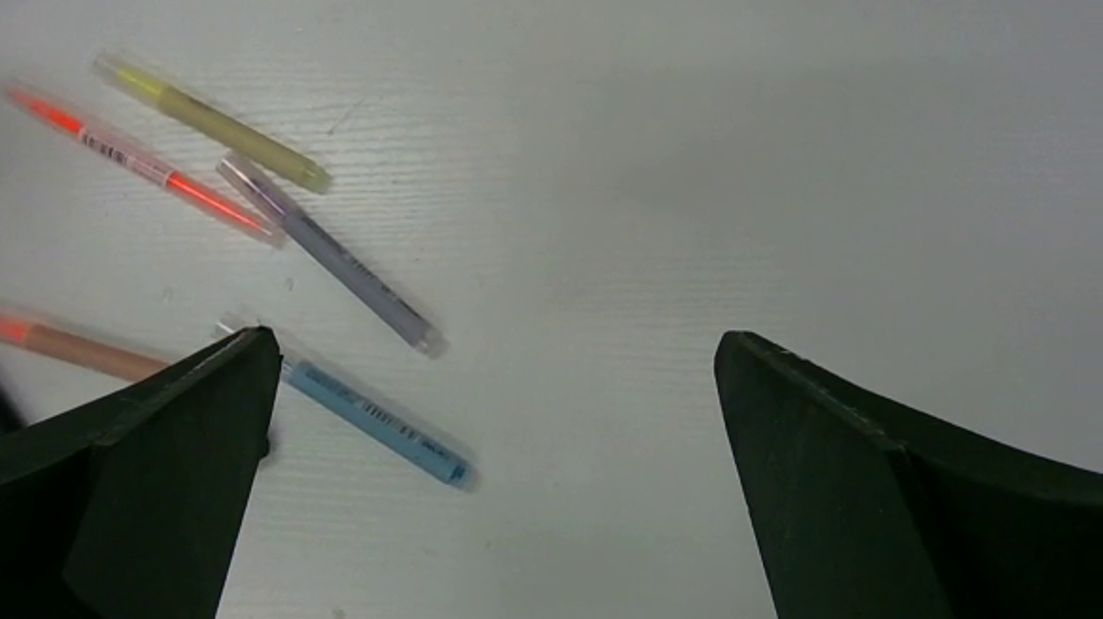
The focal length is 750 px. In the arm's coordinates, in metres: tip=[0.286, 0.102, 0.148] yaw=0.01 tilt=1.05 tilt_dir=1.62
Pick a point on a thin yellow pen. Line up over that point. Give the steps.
Thin yellow pen: pixel (144, 85)
Where the gripper would land: (526, 365)
Offset right in the image ≈ -0.167 m
Offset up in the image ≈ 0.122 m
Image right, in the arm's axes = (cos(yaw), sin(yaw)) = (cos(0.01), sin(0.01)) = (1.000, 0.010)
Image up, in the arm's axes = (-sin(yaw), cos(yaw)) = (-0.010, 1.000)
Move = offset right × image right + offset up × image up = -0.167 × (1.000, 0.010) + 0.122 × (-0.010, 1.000) = (-0.168, 0.120) m
New position = tip + move = (0.286, 0.102) + (-0.168, 0.120) = (0.118, 0.222) m
Length of the move = √((-0.168)² + 0.120²) = 0.206 m
Lined up to begin with (within 0.02 m)? 0.206 ≥ 0.02, so no
